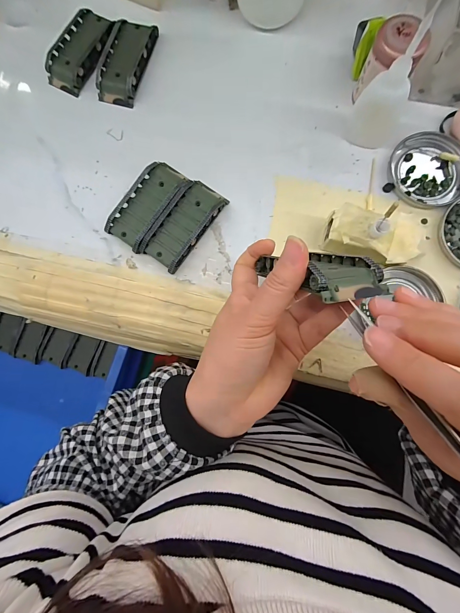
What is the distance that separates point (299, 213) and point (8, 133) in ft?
1.15

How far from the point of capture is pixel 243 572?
148 millimetres

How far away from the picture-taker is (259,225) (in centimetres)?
30.1

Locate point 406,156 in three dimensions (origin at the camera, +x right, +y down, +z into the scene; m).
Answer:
(0.185, -0.158, 0.301)

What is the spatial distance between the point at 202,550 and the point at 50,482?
0.16m

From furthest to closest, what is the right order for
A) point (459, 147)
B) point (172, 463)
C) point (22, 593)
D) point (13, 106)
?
point (13, 106)
point (459, 147)
point (172, 463)
point (22, 593)

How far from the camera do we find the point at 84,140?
0.33m

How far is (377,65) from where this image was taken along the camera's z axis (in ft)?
0.86

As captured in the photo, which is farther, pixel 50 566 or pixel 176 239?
pixel 176 239

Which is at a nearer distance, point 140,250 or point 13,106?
point 140,250

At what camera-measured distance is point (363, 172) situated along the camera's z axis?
30.3cm

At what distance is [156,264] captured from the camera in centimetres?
30.4

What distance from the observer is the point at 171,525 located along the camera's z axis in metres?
0.16

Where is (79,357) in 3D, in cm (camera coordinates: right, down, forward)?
(-24.2, 8.3, 46.1)

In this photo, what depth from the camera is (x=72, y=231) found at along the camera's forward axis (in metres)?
0.32

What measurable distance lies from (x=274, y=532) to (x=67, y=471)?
0.18 metres

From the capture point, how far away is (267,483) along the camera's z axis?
7.62 inches

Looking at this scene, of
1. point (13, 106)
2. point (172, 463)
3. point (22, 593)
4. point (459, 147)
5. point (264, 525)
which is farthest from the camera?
point (13, 106)

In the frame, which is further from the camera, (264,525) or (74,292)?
(74,292)

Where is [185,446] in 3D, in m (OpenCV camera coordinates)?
(-0.031, 0.098, 0.199)

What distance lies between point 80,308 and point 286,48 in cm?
37.1

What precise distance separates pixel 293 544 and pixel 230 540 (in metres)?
0.04

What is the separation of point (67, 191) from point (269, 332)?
29.1 cm
